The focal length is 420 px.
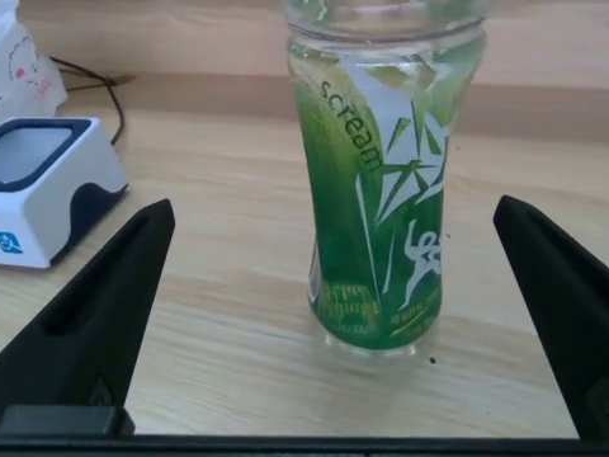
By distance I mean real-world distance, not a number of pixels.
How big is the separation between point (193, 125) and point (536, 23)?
0.381 meters

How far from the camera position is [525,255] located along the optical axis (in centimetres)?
10.8

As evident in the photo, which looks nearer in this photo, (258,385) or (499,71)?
(258,385)

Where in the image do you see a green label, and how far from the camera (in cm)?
[385, 191], 15.5 cm

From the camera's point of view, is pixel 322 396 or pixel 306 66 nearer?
pixel 306 66

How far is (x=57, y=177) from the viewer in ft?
1.001

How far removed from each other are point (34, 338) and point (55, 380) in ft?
0.040

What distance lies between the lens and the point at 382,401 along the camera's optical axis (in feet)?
0.686

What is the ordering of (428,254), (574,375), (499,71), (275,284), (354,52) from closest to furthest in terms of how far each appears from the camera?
(574,375)
(354,52)
(428,254)
(275,284)
(499,71)

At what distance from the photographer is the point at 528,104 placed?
427 mm

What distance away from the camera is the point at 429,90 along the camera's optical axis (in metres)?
0.133

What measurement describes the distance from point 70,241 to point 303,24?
0.270 metres

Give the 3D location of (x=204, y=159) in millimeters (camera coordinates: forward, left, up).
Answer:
(418, 99, 69)

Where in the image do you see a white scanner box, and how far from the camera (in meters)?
(17, 191), 0.287 meters

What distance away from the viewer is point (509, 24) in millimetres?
435

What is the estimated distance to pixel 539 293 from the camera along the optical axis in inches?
3.97

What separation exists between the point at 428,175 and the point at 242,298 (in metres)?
0.159

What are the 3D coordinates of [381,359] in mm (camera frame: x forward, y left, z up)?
(226, -42, -71)

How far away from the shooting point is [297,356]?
23.4cm
